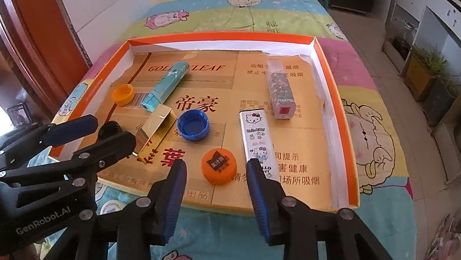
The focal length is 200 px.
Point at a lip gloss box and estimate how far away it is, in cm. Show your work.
Location: (258, 144)
Opposite edges: (244, 149), (272, 143)
Span in the image = sqrt((272 - 244)^2 + (149 - 143)^2) = 29 px
Actual span: about 2.5 cm
Depth = focal length * actual span / span in the image = 200 * 2.5 / 29 = 17.2 cm
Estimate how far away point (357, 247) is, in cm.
4.6
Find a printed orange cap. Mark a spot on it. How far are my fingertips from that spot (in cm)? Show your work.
Where the fingertips would meet: pixel (219, 167), depth: about 12.9 cm
Printed orange cap: pixel (219, 166), depth: about 15.8 cm
Forward = object depth - fingertip depth = 15.8 - 12.9 = 2.9 cm
Right of the fingertips: about 0.0 cm
Down from the fingertips: about 0.7 cm
Total distance = sqrt(forward^2 + right^2 + down^2) = sqrt(2.9^2 + 0.0^2 + 0.7^2) = 3.0 cm
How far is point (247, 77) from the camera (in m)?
0.242
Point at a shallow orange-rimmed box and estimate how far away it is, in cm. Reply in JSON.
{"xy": [88, 95], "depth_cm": 22.4}
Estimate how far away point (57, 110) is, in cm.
32.1
